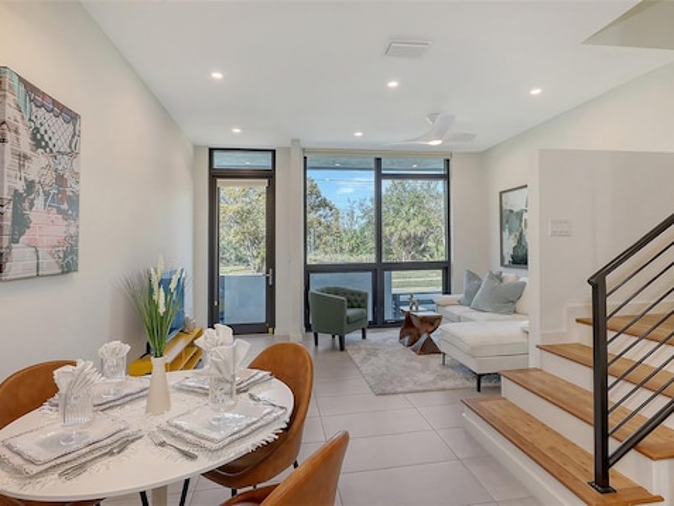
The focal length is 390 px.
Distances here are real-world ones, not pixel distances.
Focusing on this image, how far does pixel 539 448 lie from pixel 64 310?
2947 millimetres

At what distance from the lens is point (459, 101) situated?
4.24 metres

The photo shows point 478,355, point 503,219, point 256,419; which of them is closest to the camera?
point 256,419

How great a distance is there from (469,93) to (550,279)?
2149 millimetres

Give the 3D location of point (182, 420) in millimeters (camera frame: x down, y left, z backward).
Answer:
(610, 557, -1443)

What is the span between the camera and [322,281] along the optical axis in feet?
21.6

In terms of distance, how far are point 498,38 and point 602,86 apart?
1.78 metres

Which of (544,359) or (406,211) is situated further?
(406,211)

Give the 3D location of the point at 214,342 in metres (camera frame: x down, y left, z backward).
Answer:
(0.40, 0.54, -1.75)

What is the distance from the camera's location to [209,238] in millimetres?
6309

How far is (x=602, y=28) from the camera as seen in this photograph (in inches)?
112

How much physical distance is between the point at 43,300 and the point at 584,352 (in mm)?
3504

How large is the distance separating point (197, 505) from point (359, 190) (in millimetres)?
5238

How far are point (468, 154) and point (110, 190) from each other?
5614mm

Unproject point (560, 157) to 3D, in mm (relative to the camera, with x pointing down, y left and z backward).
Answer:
(-761, -1788, -3032)

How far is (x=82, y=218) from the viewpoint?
2.60m

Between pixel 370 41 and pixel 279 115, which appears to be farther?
pixel 279 115

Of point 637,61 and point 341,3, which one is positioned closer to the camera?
point 341,3

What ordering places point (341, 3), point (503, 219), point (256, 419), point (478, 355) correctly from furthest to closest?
point (503, 219), point (478, 355), point (341, 3), point (256, 419)

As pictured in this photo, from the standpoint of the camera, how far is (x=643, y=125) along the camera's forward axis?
3.65 m

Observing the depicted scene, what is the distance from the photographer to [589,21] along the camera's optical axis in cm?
270

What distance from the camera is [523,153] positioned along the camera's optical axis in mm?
5566

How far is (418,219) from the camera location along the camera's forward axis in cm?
678
